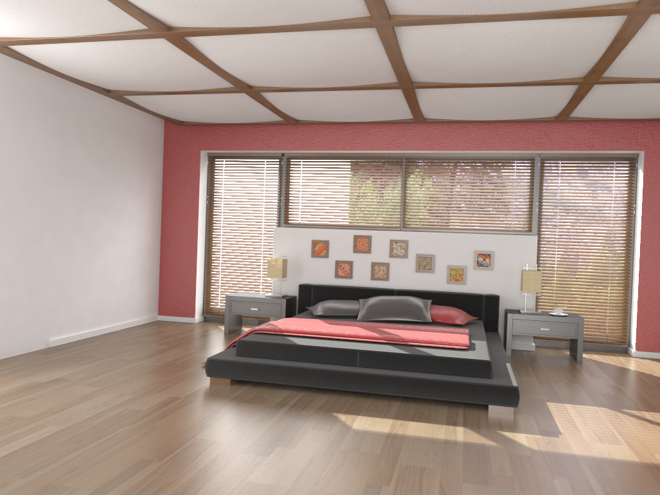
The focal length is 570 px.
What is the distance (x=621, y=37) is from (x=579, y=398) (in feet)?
8.08

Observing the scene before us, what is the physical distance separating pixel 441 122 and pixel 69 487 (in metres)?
4.86

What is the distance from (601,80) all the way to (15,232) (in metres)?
4.85

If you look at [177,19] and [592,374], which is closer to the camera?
[177,19]

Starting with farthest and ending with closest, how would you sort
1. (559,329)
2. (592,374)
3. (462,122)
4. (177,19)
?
(462,122), (559,329), (592,374), (177,19)

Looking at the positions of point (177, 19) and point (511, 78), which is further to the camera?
point (511, 78)

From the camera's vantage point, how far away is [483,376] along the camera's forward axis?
3.87 meters

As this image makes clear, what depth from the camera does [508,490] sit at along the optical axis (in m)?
2.55

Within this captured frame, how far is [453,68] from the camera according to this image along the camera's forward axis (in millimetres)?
4064

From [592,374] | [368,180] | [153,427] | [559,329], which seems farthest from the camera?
[368,180]

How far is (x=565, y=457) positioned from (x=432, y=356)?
1.15 metres

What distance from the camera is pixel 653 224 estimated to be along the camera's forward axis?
5790 mm

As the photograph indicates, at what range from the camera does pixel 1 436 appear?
2981 mm

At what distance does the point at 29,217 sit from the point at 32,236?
0.17m

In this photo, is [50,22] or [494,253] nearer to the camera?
[50,22]

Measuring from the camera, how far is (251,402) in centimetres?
375

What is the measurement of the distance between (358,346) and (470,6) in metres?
2.38

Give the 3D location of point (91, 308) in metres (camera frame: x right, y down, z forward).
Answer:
(-2.43, 0.62, 5.81)

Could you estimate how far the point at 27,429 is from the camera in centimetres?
309

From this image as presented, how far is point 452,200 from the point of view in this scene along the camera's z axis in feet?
21.0

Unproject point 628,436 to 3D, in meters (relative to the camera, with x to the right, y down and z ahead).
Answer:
(1.74, 1.11, 3.34)

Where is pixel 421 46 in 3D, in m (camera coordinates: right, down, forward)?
(0.59, -1.30, 3.71)

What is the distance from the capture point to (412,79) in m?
4.58
